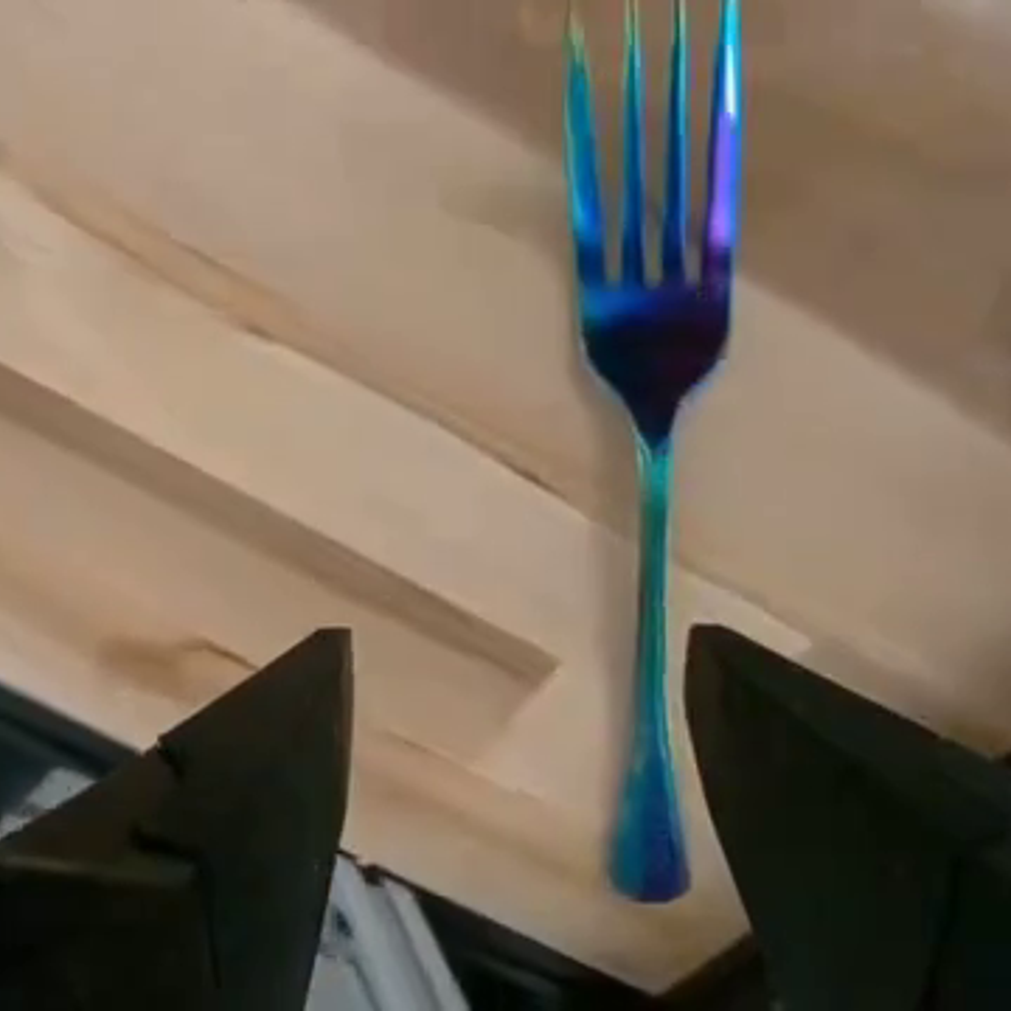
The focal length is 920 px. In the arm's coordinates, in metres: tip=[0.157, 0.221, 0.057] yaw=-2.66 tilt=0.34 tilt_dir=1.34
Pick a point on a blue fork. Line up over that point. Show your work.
Blue fork: at (655, 422)
Going straight down, the gripper lands at: (589, 386)
Error right in the image: about 0.012 m
Error up in the image: about -0.006 m
Image right, in the arm's axes = (cos(yaw), sin(yaw)) = (cos(-2.66), sin(-2.66)) = (-0.886, -0.463)
Image up, in the arm's axes = (-sin(yaw), cos(yaw)) = (0.463, -0.886)
Move = error right * image right + error up * image up = 0.012 * (-0.886, -0.463) + (-0.006) * (0.463, -0.886) = (-0.013, 0.000) m
Goal = tip + move = (0.157, 0.221) + (-0.013, 0.000) = (0.144, 0.221) m
Distance to move = sqrt((-0.013)^2 + 0.000^2) = 0.013 m
Lined up to begin with (within 0.02 m)? 0.013 < 0.02, so yes
